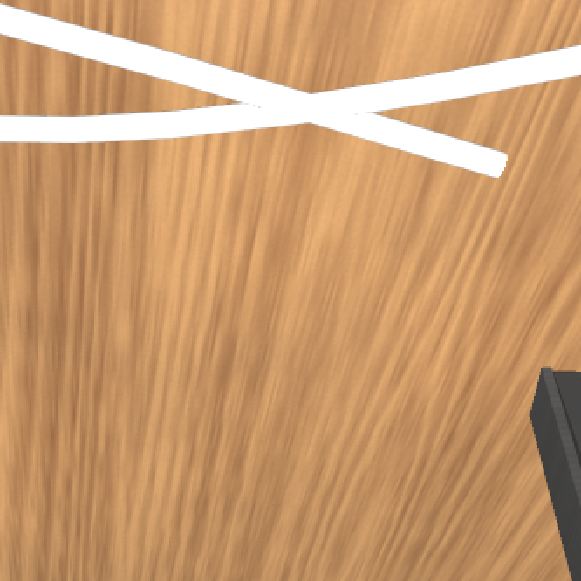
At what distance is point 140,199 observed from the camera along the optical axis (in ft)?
0.590

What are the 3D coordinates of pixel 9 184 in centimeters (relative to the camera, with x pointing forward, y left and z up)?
(17.8, 5.6, 2.1)

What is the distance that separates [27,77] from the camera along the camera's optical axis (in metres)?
0.161

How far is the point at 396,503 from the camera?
249 mm

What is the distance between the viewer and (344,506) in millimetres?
251

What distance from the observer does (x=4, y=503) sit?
10.12 inches

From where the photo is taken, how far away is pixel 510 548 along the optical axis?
0.860 feet

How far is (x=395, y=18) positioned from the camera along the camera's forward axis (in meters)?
0.152

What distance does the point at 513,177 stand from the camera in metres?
0.173

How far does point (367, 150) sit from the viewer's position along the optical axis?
0.170 metres

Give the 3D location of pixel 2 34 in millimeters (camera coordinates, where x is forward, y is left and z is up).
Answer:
(151, 49, 44)
